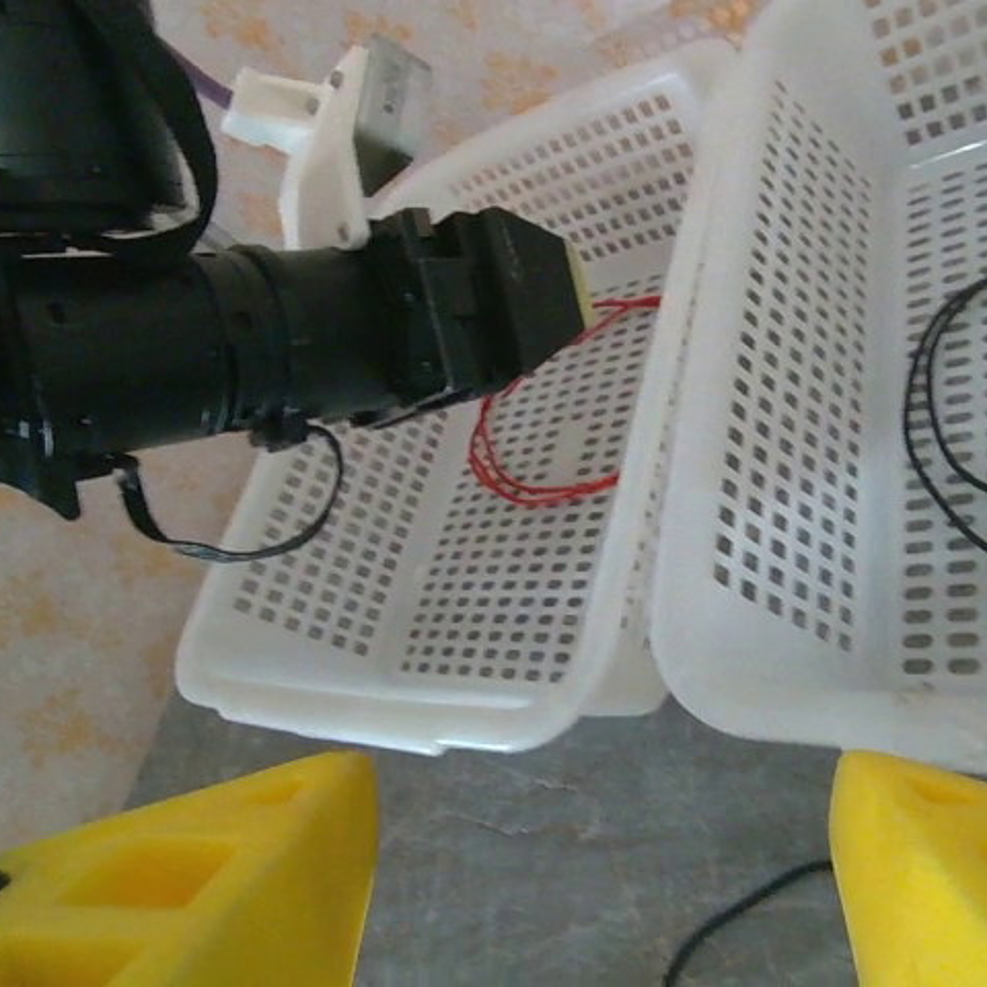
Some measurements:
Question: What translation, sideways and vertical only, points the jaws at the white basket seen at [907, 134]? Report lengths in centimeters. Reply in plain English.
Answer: Approximately 15.2 centimetres right and 5.6 centimetres up.

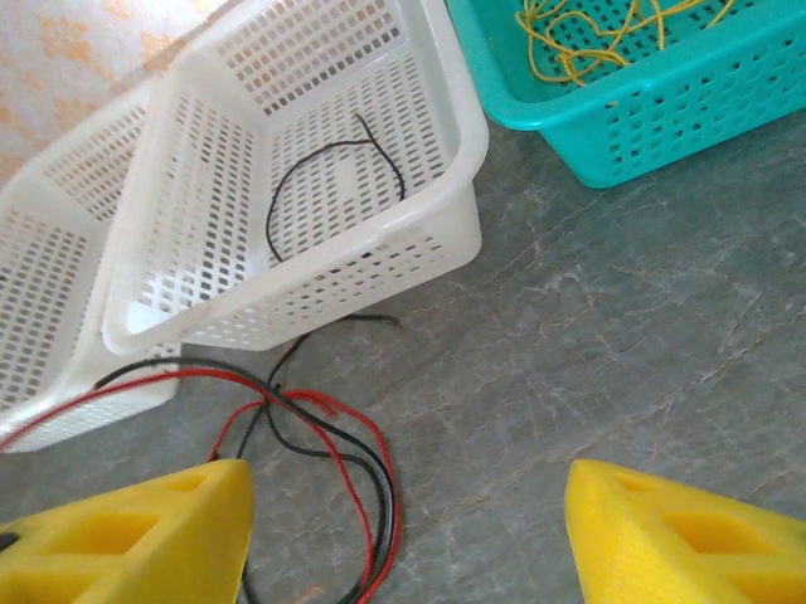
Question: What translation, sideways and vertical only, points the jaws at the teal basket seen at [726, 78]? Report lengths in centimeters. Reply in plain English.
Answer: Approximately 14.3 centimetres right and 6.5 centimetres up.

